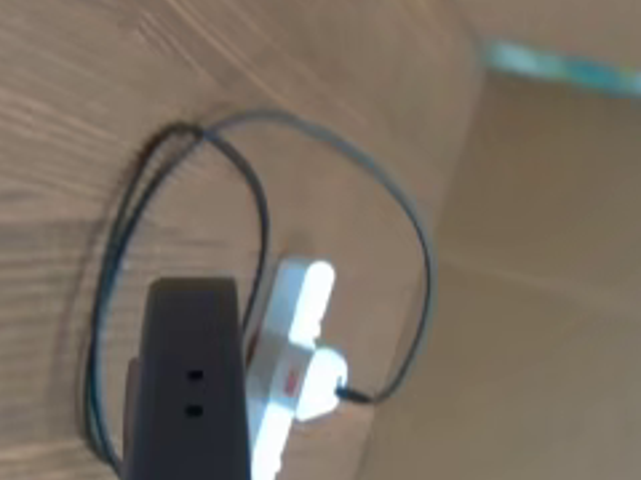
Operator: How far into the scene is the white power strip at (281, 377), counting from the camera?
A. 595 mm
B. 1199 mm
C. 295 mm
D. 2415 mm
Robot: A
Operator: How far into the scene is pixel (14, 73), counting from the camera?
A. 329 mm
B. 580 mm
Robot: A
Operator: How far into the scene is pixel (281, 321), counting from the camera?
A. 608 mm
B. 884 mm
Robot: A
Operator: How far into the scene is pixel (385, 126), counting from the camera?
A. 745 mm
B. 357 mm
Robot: A
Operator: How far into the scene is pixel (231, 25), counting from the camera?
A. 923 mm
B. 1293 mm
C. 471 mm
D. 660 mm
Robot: C
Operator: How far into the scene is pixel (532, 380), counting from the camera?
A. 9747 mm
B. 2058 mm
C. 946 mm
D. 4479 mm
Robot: C
